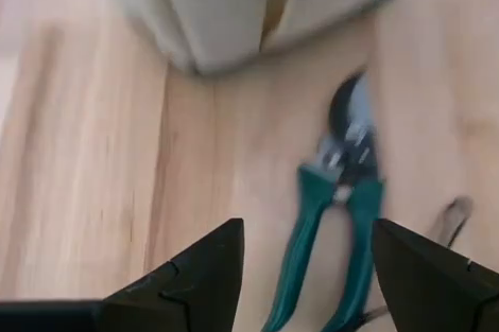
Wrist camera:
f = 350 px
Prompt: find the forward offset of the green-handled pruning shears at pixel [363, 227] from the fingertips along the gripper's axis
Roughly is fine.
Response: 0.07 meters.

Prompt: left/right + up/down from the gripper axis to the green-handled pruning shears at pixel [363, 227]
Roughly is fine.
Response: Right: 0.03 meters, then down: 0.03 meters.

